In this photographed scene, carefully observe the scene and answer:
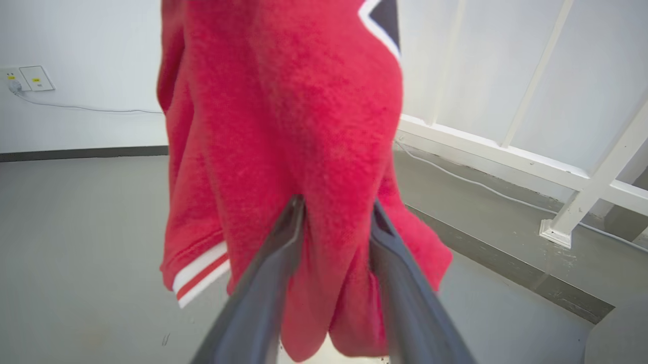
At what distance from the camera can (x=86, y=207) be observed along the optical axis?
741mm

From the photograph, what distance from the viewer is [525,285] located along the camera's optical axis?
582mm

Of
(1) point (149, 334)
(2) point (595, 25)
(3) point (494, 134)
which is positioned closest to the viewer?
(1) point (149, 334)

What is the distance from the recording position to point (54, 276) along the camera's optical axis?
0.587 m

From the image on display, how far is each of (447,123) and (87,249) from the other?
3.982 feet

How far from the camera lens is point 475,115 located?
848 millimetres

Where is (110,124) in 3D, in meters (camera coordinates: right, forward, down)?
(-0.817, 0.909, -0.213)

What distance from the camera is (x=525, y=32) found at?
2.199ft

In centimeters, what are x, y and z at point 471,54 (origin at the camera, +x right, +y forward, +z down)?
(46.5, 77.7, -40.2)

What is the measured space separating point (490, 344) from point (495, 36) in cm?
81.2

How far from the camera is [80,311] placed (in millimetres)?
525

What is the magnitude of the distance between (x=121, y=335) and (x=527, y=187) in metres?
1.167

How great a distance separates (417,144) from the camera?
101.1 cm

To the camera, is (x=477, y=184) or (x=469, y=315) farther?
(x=477, y=184)

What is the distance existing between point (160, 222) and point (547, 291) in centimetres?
102.9

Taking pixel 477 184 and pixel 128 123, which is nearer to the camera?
pixel 477 184

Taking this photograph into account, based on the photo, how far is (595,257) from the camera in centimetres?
57.6

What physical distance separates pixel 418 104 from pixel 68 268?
121.4cm

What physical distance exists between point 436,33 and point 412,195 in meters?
0.551

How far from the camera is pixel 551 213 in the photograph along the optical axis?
0.696m

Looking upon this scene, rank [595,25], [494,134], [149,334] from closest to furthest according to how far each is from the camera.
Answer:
1. [149,334]
2. [595,25]
3. [494,134]

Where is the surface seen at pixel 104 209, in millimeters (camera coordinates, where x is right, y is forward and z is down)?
(-691, 747, 90)

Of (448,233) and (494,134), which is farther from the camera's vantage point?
(494,134)
